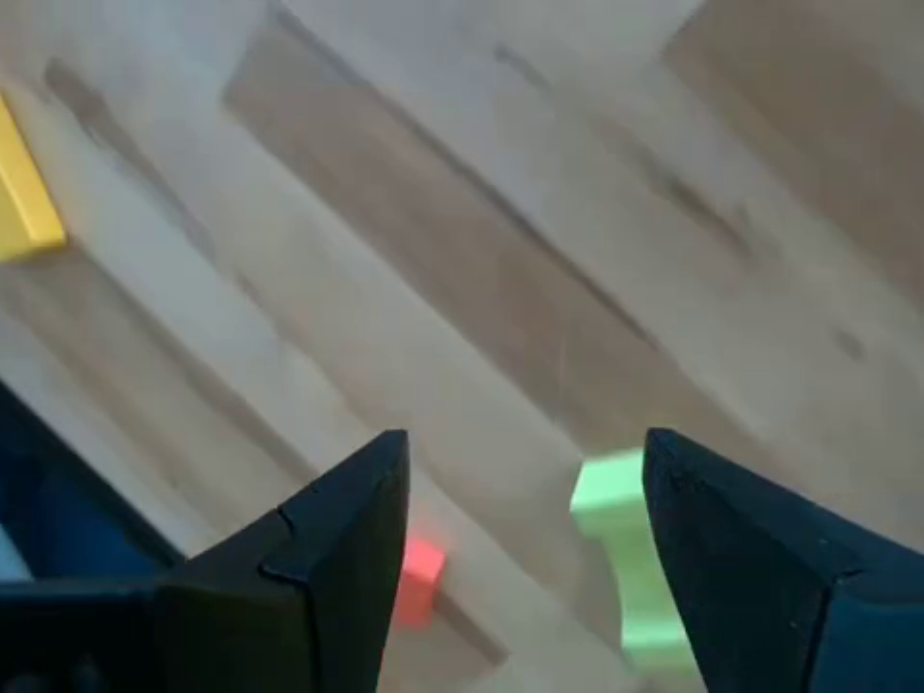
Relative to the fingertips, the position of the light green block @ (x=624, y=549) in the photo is lower.
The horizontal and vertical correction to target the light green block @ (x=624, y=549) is 3.6 cm right and 7.2 cm down.
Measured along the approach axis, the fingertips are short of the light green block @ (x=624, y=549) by 6.5 cm.
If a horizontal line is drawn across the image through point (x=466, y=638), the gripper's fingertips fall above it.
